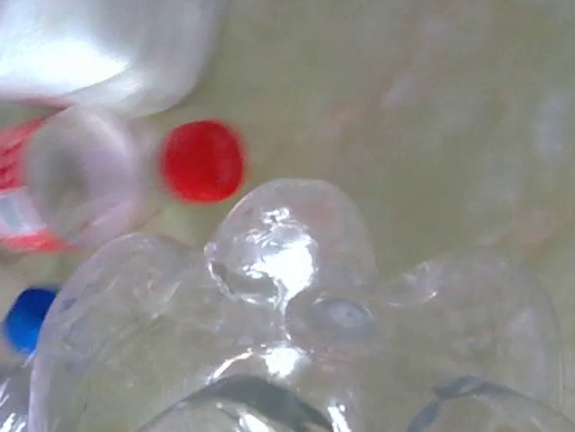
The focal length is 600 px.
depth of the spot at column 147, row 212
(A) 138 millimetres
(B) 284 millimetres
B

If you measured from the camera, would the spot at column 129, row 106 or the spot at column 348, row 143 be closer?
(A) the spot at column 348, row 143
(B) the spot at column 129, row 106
A

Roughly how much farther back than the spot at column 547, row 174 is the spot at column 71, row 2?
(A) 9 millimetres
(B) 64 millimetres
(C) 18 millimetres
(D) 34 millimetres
D

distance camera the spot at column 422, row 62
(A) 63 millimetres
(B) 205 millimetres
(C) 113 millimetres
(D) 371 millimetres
B

